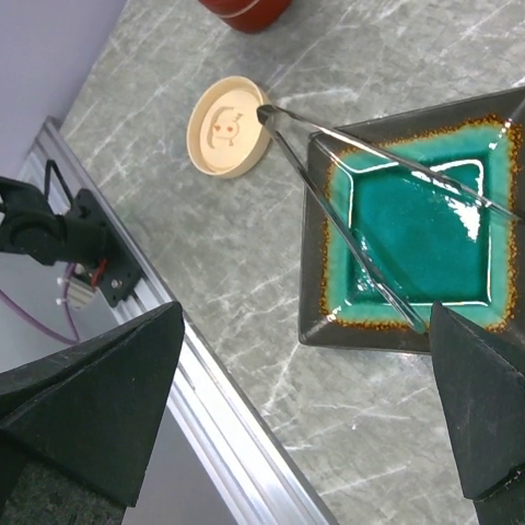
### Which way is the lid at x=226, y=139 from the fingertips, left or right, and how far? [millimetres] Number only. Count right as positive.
-106

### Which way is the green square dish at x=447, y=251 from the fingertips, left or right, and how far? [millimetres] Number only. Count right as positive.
110

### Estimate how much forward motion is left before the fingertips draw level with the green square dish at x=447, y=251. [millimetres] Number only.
151

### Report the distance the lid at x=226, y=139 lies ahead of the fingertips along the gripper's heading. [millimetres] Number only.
351

